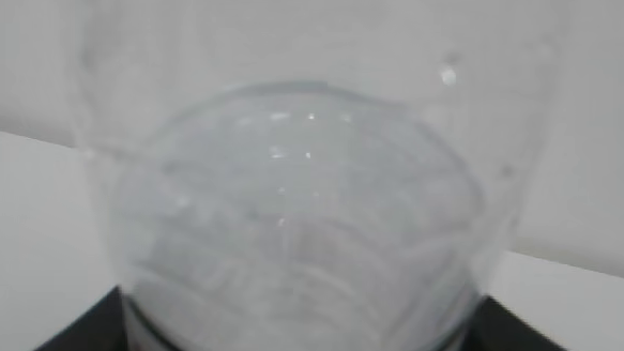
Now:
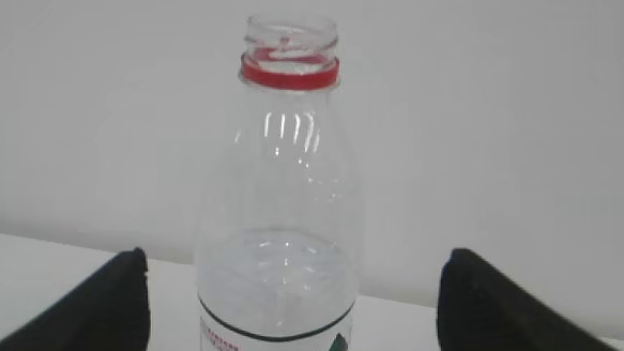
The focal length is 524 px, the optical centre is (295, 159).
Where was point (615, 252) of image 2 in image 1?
out of view
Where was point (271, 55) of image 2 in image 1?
out of view
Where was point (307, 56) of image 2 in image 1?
out of view
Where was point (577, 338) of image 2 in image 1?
on the gripper
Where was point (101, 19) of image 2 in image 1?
out of view
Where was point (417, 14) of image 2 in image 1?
out of view
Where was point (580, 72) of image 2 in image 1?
out of view
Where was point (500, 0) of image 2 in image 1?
out of view
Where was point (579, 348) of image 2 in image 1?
on the gripper
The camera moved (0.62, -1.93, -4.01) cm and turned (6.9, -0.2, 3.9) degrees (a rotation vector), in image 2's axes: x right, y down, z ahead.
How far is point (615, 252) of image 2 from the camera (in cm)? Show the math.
Same point in image 1: out of view, so can't triangulate
Depth by eye: about 35.4 cm
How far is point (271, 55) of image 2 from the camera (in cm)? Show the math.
Same point in image 1: out of view, so can't triangulate
Depth by eye: about 16.2 cm
